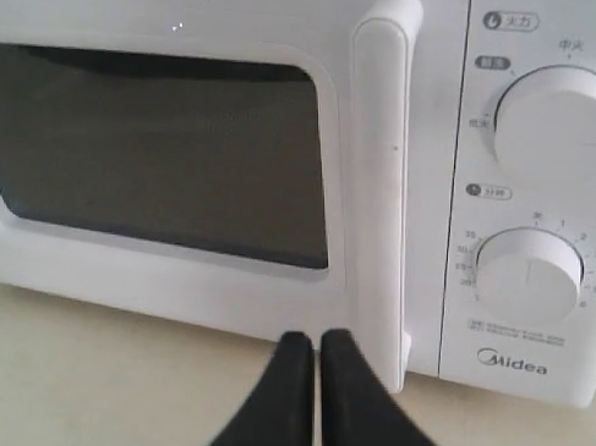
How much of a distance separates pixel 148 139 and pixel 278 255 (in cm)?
9.8

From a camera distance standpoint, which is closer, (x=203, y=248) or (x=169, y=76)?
(x=169, y=76)

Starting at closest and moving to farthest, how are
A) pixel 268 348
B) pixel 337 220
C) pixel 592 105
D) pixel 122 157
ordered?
pixel 592 105
pixel 337 220
pixel 122 157
pixel 268 348

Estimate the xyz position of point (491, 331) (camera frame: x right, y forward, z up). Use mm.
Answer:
(102, 318, -58)

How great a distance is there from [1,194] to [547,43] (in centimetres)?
36.1

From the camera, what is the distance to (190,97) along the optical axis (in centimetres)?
30.7

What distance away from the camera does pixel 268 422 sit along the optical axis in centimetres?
8.3

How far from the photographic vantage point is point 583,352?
11.97 inches

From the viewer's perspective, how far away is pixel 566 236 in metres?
0.268

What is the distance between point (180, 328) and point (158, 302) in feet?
0.103

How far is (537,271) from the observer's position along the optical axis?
0.874 feet

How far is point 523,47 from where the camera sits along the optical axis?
8.90 inches

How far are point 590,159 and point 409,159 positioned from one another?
3.06 inches

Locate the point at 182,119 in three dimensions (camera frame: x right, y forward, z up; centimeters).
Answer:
(-6.0, 31.8, 5.5)

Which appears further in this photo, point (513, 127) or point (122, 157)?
point (122, 157)

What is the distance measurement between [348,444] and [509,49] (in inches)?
7.60

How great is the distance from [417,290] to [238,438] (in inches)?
10.01

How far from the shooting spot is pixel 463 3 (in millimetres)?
227

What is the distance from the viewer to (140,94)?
1.048 feet

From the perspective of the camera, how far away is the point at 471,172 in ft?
0.873

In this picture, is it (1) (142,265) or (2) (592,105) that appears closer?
(2) (592,105)

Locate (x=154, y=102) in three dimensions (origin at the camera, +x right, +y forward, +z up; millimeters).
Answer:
(-75, 319, 64)

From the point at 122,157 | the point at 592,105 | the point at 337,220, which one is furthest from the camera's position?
the point at 122,157
